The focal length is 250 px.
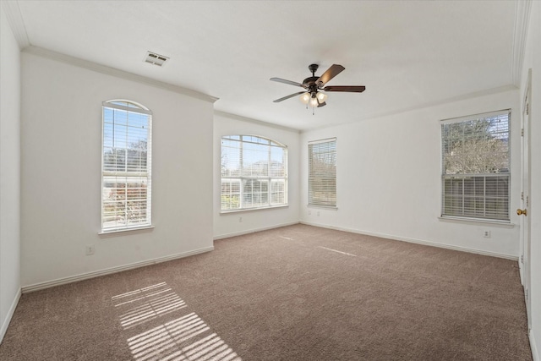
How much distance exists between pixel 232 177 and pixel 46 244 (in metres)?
3.35

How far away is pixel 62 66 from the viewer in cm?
302

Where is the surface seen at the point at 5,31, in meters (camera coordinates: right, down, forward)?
(-2.31, -1.30, 2.19)

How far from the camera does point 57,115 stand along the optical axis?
117 inches

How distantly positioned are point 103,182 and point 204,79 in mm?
1999

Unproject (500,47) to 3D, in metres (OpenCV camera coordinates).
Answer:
(2.54, -1.47, 2.78)

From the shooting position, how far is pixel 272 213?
6.49 meters

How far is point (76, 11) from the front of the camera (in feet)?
7.39

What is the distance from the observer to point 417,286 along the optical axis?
2.97 meters

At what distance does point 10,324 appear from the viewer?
2.17 metres

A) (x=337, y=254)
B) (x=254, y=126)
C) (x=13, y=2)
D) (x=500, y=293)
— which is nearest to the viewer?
(x=13, y=2)

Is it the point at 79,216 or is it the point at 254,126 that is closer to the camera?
the point at 79,216

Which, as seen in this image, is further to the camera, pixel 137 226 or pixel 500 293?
pixel 137 226

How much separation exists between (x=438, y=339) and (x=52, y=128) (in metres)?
4.41

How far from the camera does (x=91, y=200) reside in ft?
10.6

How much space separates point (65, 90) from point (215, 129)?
2637mm

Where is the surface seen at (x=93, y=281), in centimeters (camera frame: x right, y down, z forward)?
(-220, 125, 312)

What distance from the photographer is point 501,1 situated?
82.4 inches

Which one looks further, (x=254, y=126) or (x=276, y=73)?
(x=254, y=126)

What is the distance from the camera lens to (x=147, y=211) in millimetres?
3768

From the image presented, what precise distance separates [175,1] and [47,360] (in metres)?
2.89

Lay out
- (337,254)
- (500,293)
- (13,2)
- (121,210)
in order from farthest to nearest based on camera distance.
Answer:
(337,254) → (121,210) → (500,293) → (13,2)

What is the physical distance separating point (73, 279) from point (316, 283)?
117 inches
